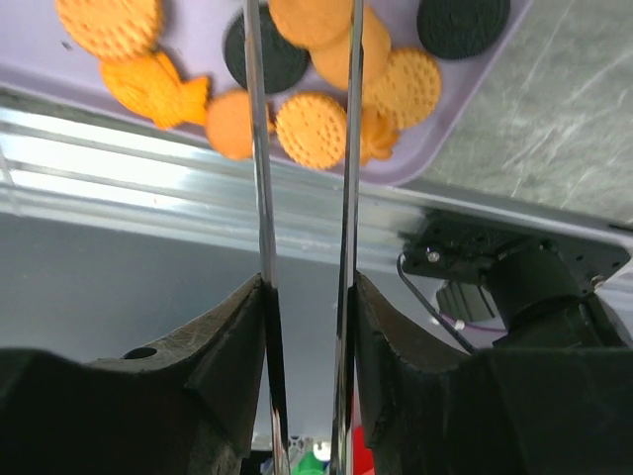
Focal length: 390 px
Judging by the photo, are the gripper fingertips left of the tray near (43,64) or right of it?
Answer:
right
Should the gripper translate right or left in the image frame to decrease separation from the orange cookie near (406,93)?
Answer:
right
